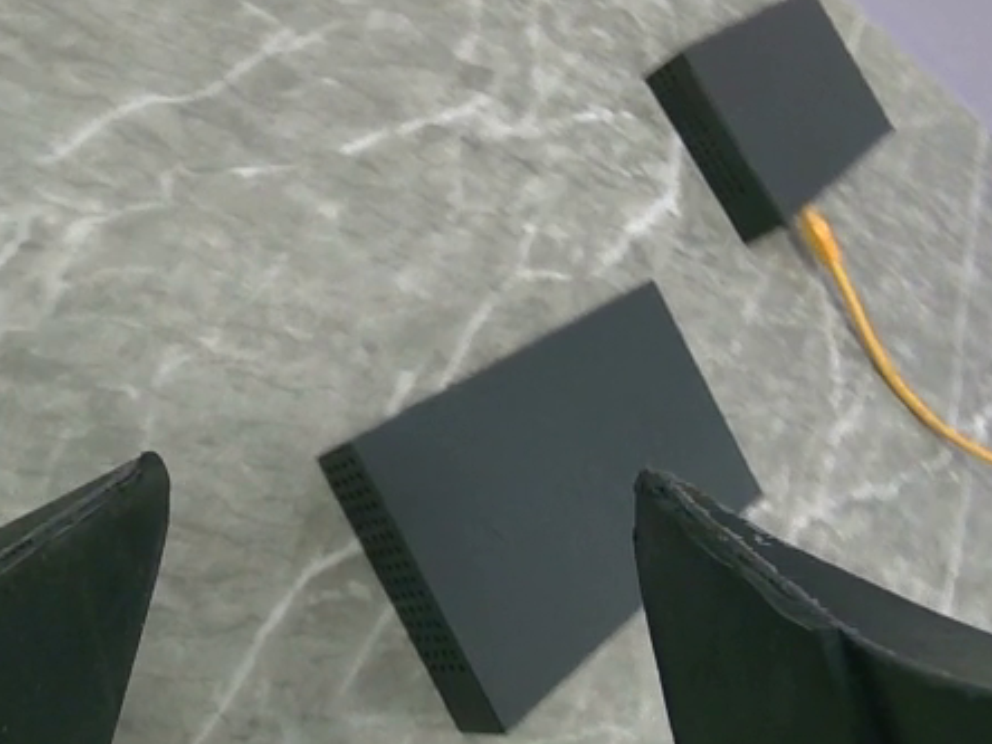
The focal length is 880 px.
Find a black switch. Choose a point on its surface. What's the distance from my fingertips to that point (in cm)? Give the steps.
Where the fingertips would meet: pixel (397, 485), depth ≈ 14.9 cm
Black switch: pixel (771, 106), depth ≈ 44.1 cm
Ahead = object depth - fingertip depth = 44.1 - 14.9 = 29.2 cm
Right of the fingertips ≈ 17.8 cm
Down from the fingertips ≈ -15.7 cm
Total distance = √(ahead² + right² + down²) = √(29.2² + 17.8² + (-15.7)²) = 37.6 cm
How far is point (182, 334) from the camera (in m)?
0.265
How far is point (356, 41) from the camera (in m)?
0.337
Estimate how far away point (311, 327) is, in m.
0.290
